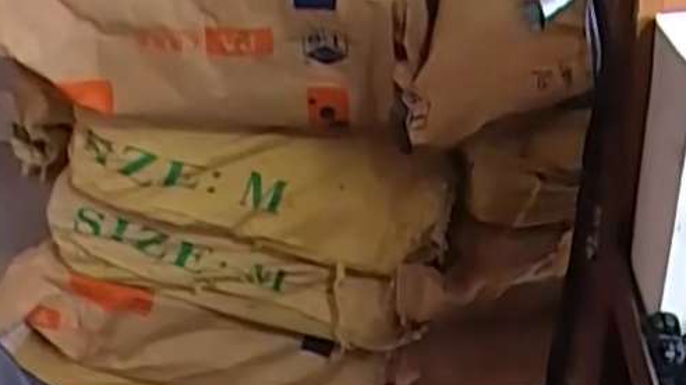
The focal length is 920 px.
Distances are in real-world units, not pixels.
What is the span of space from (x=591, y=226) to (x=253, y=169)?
56.8 centimetres

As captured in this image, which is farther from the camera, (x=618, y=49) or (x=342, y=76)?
(x=342, y=76)

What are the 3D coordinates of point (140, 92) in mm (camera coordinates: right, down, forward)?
(-224, -109, 1051)

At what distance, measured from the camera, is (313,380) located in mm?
1266

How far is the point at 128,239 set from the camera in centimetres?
119.8

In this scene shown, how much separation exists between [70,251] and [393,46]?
0.559 meters

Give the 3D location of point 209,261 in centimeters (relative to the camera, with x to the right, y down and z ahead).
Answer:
(-16.7, 8.8, 116.5)

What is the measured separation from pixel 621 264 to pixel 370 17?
0.440m

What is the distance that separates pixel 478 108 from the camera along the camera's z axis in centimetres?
90.6

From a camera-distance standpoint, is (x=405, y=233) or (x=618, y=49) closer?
(x=618, y=49)

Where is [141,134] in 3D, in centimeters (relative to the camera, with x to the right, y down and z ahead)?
(-23.3, -6.6, 109.5)

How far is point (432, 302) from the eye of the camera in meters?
1.027

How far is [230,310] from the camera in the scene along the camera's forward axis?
1.206m

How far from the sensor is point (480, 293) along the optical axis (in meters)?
1.028

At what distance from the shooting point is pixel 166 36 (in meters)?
0.980

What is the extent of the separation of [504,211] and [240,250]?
327mm

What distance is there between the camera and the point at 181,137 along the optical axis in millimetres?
1081

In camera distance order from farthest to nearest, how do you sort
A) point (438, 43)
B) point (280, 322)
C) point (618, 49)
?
point (280, 322) → point (438, 43) → point (618, 49)

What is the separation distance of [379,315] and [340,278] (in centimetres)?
6.7

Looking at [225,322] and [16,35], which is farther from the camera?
[225,322]

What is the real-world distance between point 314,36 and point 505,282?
355 mm

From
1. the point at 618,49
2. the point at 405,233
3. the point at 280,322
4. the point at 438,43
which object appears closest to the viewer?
the point at 618,49

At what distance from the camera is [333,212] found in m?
1.072
